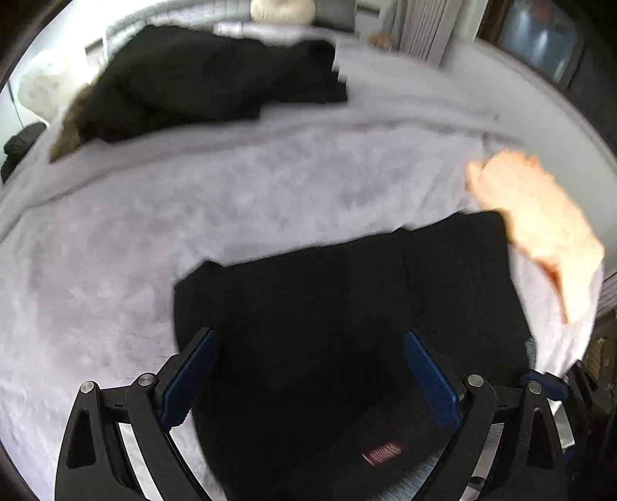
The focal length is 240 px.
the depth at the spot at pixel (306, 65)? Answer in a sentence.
The distance from the camera to the spot at pixel (306, 65) comes out to 28.6 cm.

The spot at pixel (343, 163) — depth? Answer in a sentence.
The distance from the camera to the spot at pixel (343, 163) is 27.8 cm.

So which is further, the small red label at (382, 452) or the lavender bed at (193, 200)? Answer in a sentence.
Ranking the small red label at (382, 452) and the lavender bed at (193, 200) by depth, the farther comes out as the lavender bed.

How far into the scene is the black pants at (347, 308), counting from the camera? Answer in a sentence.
From the viewpoint of this photo, the black pants at (347, 308) are 14.6 cm away.

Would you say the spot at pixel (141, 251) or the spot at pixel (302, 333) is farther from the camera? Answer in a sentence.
Between the spot at pixel (141, 251) and the spot at pixel (302, 333), the greater distance from the camera belongs to the spot at pixel (141, 251).

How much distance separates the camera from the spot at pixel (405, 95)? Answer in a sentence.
The spot at pixel (405, 95) appears at a camera distance of 40.9 cm.

